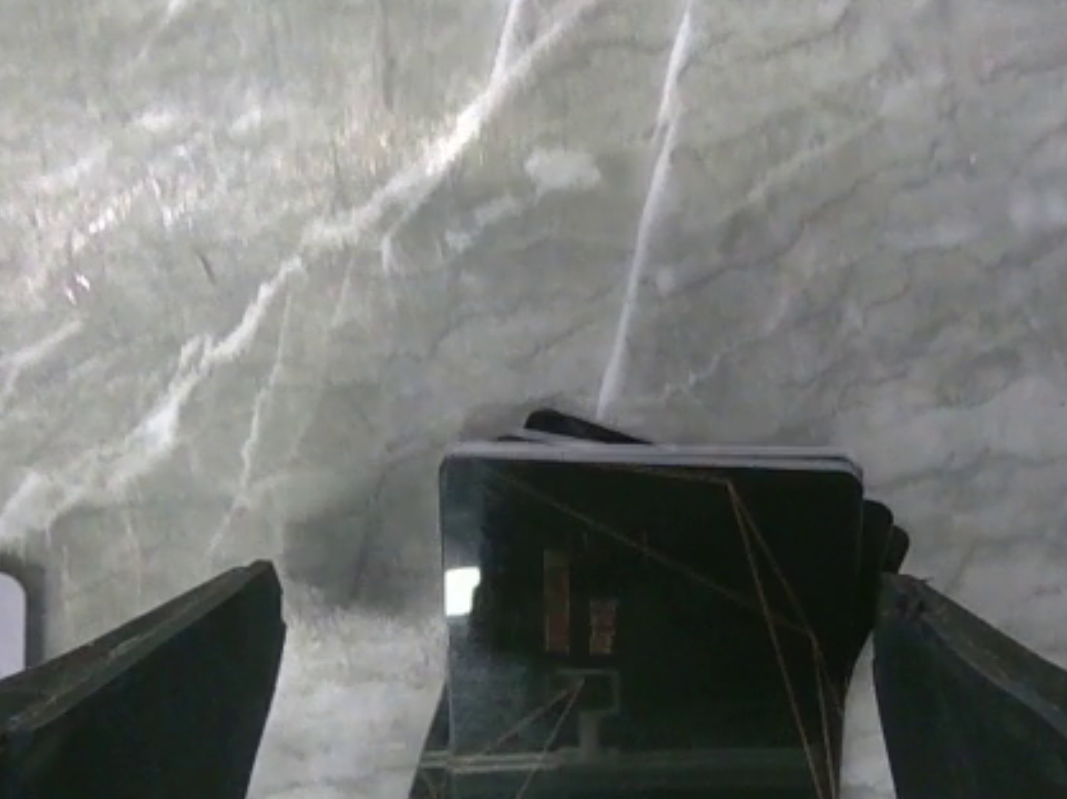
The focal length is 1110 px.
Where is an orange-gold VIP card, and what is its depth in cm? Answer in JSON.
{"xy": [654, 565], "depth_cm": 14.4}
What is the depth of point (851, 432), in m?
0.145
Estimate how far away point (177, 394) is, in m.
0.151
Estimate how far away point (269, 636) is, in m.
0.148
